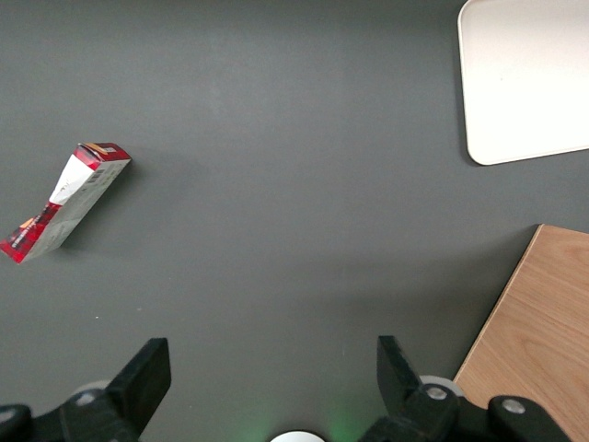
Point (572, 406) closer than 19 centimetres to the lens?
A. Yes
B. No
B.
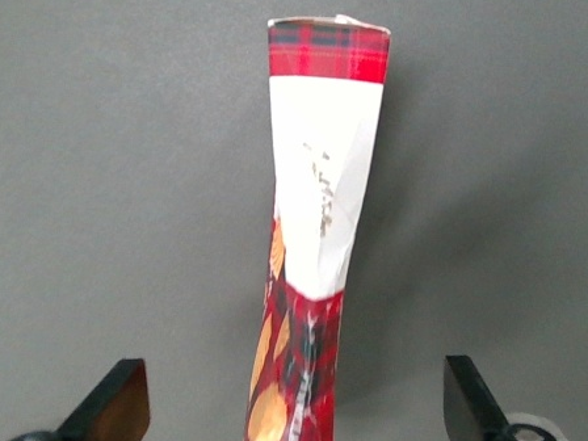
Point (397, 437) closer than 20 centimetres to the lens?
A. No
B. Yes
A.
